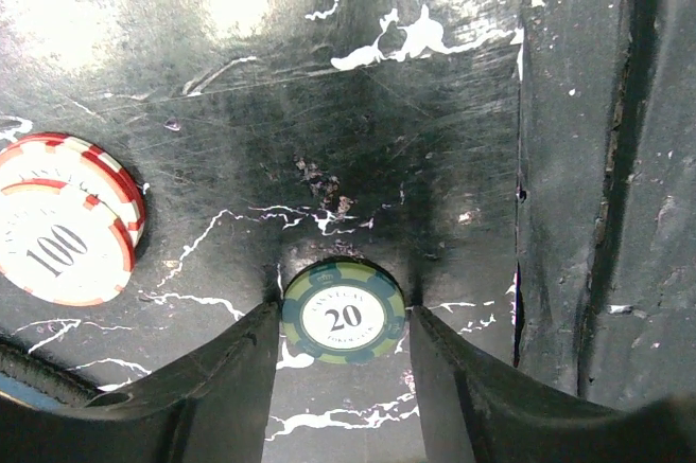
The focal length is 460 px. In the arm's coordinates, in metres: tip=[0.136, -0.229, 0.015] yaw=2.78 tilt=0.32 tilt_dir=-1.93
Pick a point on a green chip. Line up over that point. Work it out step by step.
Green chip: pixel (343, 304)
Where the gripper would land: (341, 312)
Error right in the image ≈ 0.001 m
Error up in the image ≈ 0.005 m
Image right, in the arm's axes = (cos(yaw), sin(yaw)) = (cos(2.78), sin(2.78)) = (-0.935, 0.354)
Image up, in the arm's axes = (-sin(yaw), cos(yaw)) = (-0.354, -0.935)
Move = error right · image right + error up · image up = 0.001 · (-0.935, 0.354) + 0.005 · (-0.354, -0.935) = (-0.003, -0.004) m
New position = tip + move = (0.136, -0.229) + (-0.003, -0.004) = (0.133, -0.233) m
Length of the move = √((-0.003)² + (-0.004)²) = 0.005 m
Lined up already (within 0.02 m)? 0.005 < 0.02, so yes
